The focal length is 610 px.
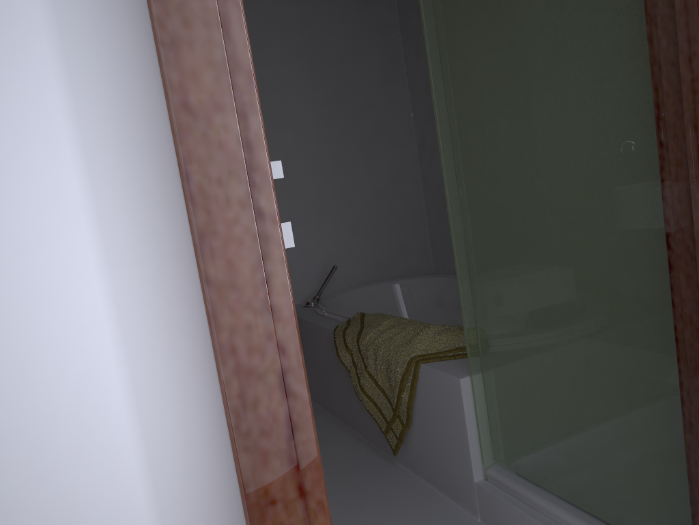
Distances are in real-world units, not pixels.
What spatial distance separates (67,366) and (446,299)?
292 centimetres

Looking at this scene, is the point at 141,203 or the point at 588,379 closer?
the point at 141,203

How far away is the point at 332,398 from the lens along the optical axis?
9.33 ft

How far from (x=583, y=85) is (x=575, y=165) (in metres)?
0.17

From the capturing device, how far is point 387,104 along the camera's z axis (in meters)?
3.62

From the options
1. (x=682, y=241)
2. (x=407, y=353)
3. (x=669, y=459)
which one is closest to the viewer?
(x=682, y=241)

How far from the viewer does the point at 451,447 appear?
1.92 meters

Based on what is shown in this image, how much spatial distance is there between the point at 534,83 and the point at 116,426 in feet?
3.84

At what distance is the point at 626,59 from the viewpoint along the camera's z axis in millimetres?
1146

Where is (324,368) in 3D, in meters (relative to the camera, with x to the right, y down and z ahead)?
(-0.12, 0.50, 2.86)

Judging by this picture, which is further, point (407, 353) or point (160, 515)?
point (407, 353)

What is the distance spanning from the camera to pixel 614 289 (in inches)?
50.4

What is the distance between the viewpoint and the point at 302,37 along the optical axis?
11.1 ft

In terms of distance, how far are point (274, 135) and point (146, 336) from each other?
9.46 feet

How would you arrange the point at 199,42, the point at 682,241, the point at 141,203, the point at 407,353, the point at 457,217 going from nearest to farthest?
the point at 199,42, the point at 141,203, the point at 682,241, the point at 457,217, the point at 407,353

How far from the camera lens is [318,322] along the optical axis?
2877mm

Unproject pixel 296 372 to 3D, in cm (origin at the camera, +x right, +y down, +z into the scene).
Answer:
(-5, 11, 59)

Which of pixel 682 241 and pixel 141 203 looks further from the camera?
pixel 682 241

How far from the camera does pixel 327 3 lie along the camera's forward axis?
3.44 meters

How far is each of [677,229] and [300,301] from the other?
2.60 meters

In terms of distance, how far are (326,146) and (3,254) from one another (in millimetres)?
3032

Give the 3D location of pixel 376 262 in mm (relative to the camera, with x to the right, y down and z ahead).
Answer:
(162, -2, 3644)

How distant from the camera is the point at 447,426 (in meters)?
1.91
